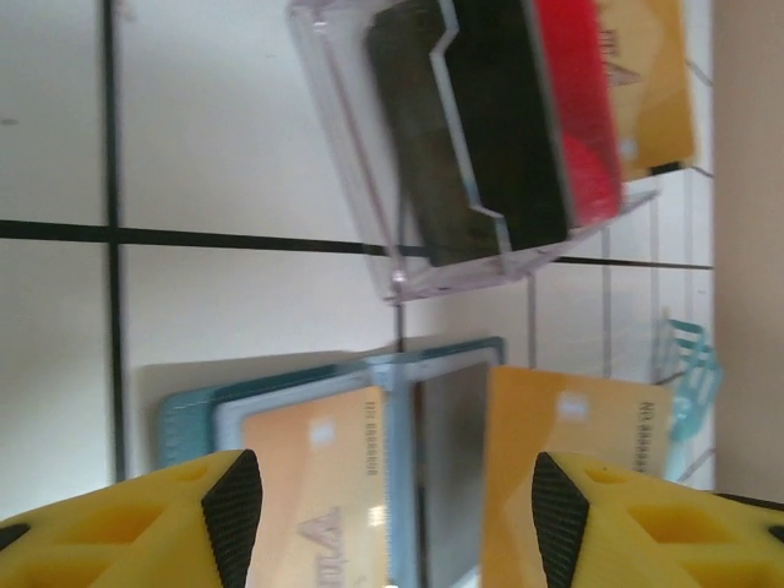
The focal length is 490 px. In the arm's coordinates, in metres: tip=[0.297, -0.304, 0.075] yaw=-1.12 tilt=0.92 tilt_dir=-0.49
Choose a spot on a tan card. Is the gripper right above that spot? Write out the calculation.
Tan card: pixel (320, 447)
Spot straight below the gripper: (254, 428)
Error right in the picture ≈ 0.022 m
Error up in the picture ≈ -0.010 m
Picture right, in the arm's axes = (cos(yaw), sin(yaw)) = (cos(-1.12), sin(-1.12)) = (0.436, -0.900)
Picture up, in the arm's axes = (-sin(yaw), cos(yaw)) = (0.900, 0.436)
Move = error right × picture right + error up × picture up = 0.022 × (0.436, -0.900) + (-0.010) × (0.900, 0.436) = (0.001, -0.024) m
New position = tip + move = (0.297, -0.304) + (0.001, -0.024) = (0.298, -0.328) m
Distance to move = √(0.001² + (-0.024)²) = 0.024 m
Lined up (within 0.02 m)? 0.024 ≥ 0.02, so no
